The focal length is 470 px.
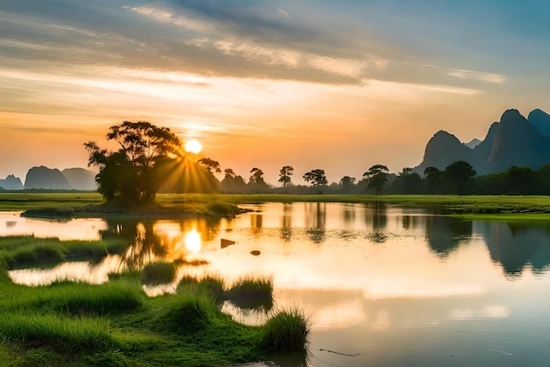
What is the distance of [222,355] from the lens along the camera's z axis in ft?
38.8

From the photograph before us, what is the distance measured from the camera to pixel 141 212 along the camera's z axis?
2913 inches

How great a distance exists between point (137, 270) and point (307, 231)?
28.2m

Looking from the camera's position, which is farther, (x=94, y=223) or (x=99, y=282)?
(x=94, y=223)

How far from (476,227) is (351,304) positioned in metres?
39.0

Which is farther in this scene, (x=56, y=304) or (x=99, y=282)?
(x=99, y=282)

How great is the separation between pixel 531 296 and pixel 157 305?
15519 mm

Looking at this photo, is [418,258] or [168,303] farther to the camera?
[418,258]

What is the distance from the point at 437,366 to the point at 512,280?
1405 cm

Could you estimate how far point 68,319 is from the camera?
12.1 metres

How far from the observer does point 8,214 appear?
7338cm

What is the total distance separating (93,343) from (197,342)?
264cm

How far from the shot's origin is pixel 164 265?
23.7 metres

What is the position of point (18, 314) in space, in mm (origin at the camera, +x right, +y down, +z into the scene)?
(-6711, 3430, 12445)

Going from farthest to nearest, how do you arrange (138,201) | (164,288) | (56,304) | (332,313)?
(138,201)
(164,288)
(332,313)
(56,304)

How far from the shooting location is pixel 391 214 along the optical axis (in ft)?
252

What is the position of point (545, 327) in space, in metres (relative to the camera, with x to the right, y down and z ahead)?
(8.91, 4.75, 15.66)

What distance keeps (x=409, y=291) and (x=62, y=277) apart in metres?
15.4

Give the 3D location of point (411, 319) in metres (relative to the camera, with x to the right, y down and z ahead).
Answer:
(4.75, 4.74, 16.52)

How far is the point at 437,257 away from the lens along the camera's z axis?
31672mm

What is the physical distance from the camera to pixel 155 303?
53.1ft

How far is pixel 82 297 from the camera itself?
14.9m

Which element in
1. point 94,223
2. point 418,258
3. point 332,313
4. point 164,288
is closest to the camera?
point 332,313
